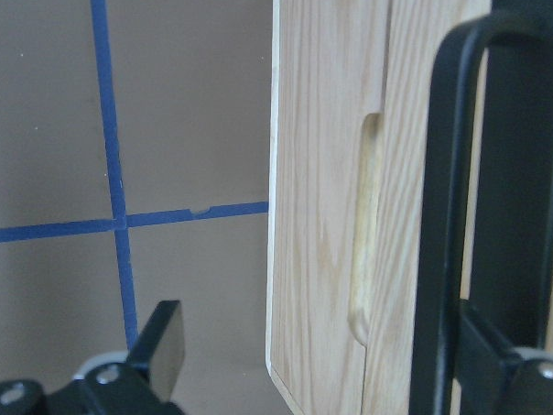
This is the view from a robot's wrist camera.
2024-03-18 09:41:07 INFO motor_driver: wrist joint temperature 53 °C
Is pixel (337, 3) nearer the camera than pixel (111, 191) is? yep
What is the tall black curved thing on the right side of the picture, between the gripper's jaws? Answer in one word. Handle
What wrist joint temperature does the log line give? 53 °C
Tell me which of pixel (360, 277) and pixel (390, 112) is more distant from the lens. pixel (360, 277)
Need to know the nearer one: the bar at pixel (441, 264) or pixel (256, 175). the bar at pixel (441, 264)
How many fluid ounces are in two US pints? There are 32 US fluid ounces in two US pints.
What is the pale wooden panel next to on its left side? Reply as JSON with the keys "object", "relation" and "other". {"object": "pale wooden panel", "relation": "next to", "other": "grey surface with blue lines"}
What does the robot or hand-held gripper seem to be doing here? Reaching for a black handle
